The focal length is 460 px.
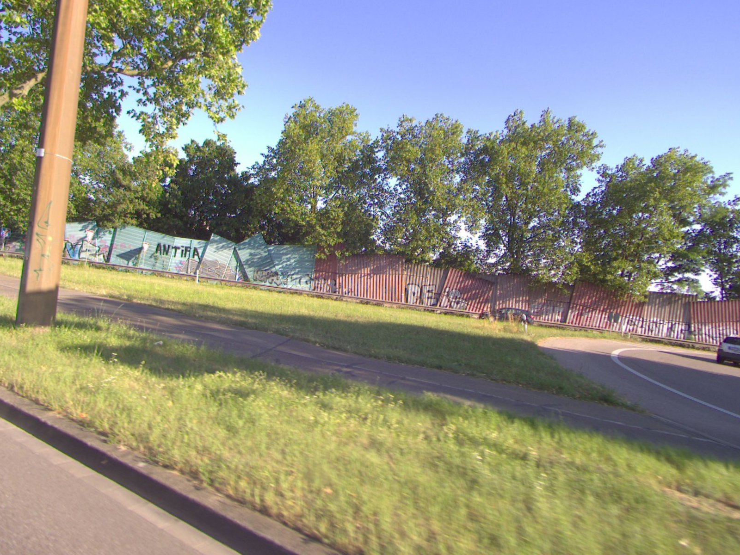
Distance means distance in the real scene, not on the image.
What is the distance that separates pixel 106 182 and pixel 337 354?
155 ft

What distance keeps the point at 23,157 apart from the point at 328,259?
3715cm

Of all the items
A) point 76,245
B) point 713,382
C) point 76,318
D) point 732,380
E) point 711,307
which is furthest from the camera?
point 76,245

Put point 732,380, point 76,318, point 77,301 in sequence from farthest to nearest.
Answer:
point 732,380
point 77,301
point 76,318

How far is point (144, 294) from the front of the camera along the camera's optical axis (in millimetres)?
17877

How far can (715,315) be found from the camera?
42.3 metres

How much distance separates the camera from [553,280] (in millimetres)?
45623

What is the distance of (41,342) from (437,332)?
14032mm

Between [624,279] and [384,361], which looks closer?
[384,361]

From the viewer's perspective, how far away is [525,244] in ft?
154

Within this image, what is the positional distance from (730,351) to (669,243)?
16694 mm

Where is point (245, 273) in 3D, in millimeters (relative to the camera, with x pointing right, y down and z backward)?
(-12359, -384, -44786)

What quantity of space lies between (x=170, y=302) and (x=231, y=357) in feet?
34.9

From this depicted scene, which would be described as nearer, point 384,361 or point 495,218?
point 384,361

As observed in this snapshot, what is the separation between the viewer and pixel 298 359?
896 cm

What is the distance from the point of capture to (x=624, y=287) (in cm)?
4108

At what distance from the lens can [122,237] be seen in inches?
1783

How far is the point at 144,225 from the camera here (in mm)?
46874

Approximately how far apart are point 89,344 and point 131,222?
44.0 meters

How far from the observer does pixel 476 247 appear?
4831 cm

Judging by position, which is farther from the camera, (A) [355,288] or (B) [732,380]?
(A) [355,288]

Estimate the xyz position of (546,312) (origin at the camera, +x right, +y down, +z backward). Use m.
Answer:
(16.55, 3.19, -43.25)

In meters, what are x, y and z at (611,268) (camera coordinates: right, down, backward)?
(21.06, -0.78, -40.48)
